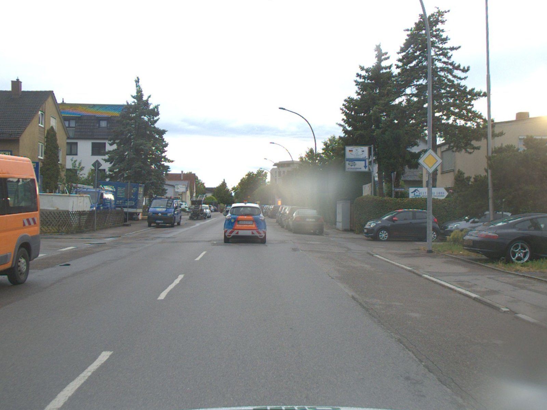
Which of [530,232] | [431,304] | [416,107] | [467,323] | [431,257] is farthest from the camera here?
[416,107]

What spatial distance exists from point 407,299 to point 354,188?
25682 mm

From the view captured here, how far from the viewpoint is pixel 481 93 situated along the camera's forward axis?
3055cm

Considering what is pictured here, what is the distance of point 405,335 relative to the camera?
6.71 metres

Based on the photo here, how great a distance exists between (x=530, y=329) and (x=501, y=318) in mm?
674

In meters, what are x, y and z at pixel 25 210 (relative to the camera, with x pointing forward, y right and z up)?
(11.04, -4.99, -0.11)

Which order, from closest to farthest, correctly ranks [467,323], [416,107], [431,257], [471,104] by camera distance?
[467,323], [431,257], [416,107], [471,104]

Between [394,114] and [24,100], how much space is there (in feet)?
110

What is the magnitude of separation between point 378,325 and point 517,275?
21.4ft

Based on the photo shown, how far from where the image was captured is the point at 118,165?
160 feet

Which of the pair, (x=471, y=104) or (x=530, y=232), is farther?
(x=471, y=104)

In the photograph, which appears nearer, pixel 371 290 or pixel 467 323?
pixel 467 323

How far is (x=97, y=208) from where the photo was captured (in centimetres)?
3068

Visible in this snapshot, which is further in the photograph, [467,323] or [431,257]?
[431,257]

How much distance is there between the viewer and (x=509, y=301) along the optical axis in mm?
9128

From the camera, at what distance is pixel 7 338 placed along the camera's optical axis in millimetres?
6518

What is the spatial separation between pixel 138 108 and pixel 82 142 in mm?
12733

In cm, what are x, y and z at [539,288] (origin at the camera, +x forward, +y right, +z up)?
(1035, 497, -149)

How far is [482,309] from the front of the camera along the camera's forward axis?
8.75m

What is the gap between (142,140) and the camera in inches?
1994

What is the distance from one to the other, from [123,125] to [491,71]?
131 ft

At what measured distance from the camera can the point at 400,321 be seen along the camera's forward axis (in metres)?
7.54

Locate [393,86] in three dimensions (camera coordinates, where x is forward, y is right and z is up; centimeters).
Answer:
(3132, 679, 642)
